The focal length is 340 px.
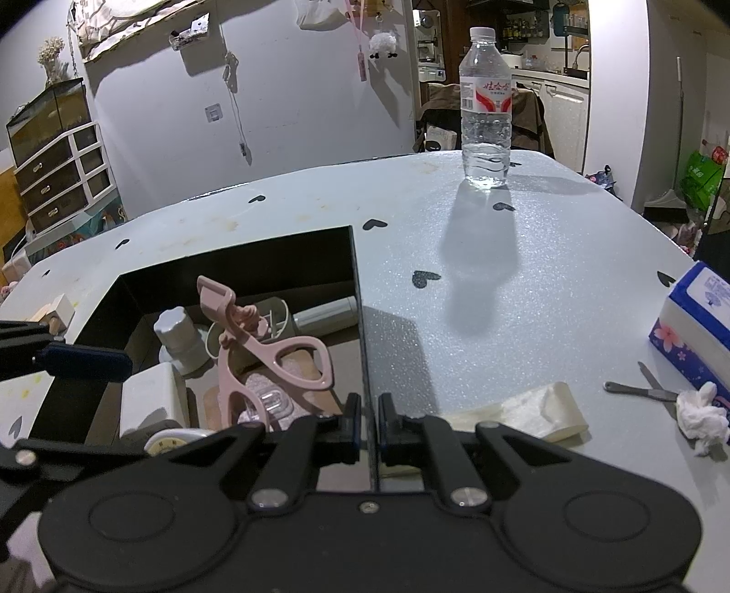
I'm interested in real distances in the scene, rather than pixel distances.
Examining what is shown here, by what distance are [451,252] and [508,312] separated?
9.1 cm

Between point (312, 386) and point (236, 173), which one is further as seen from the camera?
point (236, 173)

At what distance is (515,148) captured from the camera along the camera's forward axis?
971 millimetres

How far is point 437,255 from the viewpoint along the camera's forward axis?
304 mm

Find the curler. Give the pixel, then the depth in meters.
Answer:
(256,347), 0.183 meters

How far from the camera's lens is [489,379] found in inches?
7.77

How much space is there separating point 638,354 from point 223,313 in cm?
28.1

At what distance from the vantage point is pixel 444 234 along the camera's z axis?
33.0 centimetres

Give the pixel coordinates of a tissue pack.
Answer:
[694, 319]

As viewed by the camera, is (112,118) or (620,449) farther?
(112,118)

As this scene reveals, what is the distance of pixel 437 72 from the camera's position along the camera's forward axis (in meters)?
2.81

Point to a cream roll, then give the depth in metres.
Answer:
[534, 411], 0.161 metres

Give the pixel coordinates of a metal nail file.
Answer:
(639, 392)

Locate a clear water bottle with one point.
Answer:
(486, 110)

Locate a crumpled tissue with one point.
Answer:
(701,422)

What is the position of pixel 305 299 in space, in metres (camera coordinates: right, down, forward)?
(-0.050, -0.013, 0.246)

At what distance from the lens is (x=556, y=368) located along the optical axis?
7.68 inches

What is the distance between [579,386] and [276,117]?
1113 millimetres

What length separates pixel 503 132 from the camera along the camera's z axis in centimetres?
36.6

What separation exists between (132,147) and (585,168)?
2.12 metres

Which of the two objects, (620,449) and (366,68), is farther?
(366,68)

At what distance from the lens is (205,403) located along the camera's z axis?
0.19m

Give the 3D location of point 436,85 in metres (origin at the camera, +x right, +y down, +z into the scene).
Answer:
(0.199, -0.719, 0.864)
